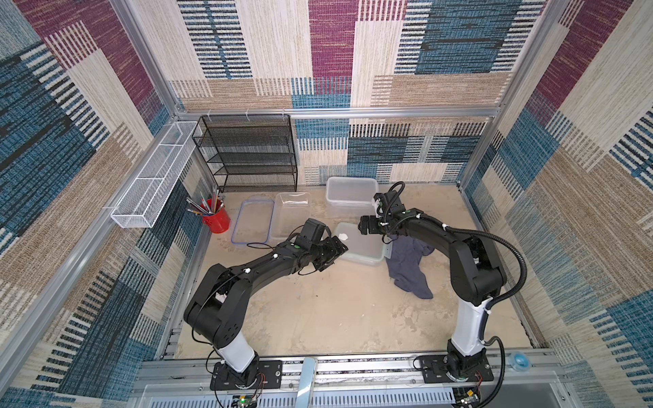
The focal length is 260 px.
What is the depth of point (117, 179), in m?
0.694
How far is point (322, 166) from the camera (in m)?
1.183
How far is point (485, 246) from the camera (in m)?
0.538
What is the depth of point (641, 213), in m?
0.544
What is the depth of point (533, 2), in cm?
72.7
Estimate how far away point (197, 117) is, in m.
0.927
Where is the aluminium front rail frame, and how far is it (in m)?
(353, 382), 0.740 m
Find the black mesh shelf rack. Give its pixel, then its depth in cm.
(243, 152), 111.1 cm
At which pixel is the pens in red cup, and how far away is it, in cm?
(204, 208), 102.2 cm
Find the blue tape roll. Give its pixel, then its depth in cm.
(520, 362), 76.4 cm
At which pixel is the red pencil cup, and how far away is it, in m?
(218, 219), 1.021 m
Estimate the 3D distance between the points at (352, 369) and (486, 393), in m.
0.375
